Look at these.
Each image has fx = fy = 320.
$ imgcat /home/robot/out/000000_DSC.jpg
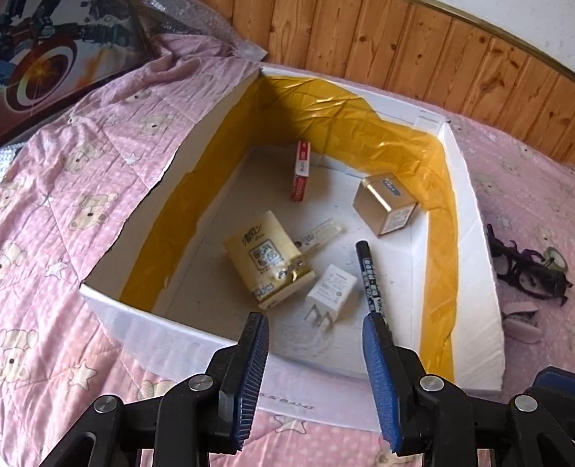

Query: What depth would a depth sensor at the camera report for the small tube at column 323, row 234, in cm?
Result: 33.1
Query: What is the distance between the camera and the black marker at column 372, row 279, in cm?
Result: 29.6
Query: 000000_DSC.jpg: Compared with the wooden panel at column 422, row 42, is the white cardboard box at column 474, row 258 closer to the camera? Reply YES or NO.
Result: YES
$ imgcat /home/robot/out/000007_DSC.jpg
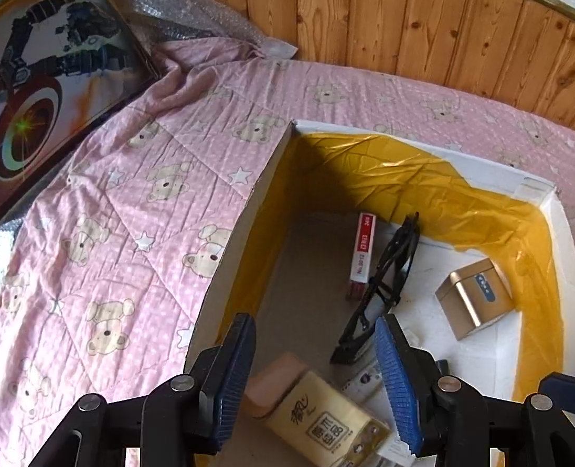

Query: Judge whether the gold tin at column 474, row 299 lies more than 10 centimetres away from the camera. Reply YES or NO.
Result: YES
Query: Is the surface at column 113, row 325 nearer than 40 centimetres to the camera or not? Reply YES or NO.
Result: YES
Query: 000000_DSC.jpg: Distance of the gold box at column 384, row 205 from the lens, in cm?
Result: 31.6
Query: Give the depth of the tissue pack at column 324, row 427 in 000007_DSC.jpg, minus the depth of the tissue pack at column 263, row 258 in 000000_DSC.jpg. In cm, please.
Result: -8.1
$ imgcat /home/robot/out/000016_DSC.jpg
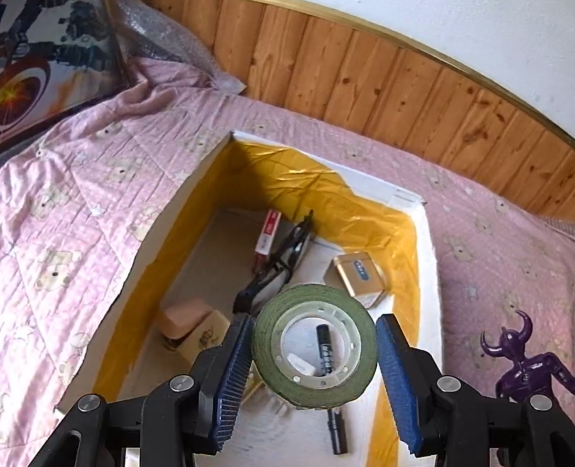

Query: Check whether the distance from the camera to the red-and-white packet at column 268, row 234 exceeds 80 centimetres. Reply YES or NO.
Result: NO
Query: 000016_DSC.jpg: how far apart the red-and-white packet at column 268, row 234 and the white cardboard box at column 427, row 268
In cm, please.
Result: 17.0
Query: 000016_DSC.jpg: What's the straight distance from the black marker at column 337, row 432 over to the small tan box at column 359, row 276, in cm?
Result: 16.0
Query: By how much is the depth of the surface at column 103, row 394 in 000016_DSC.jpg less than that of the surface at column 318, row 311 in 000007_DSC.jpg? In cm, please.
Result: 9.2
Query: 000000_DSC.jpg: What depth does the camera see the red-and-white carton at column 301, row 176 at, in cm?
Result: 34.0
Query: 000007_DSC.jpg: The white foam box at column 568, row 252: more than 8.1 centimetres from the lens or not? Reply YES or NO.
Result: YES
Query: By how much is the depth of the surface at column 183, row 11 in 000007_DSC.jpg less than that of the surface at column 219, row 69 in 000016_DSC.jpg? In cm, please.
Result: 18.5
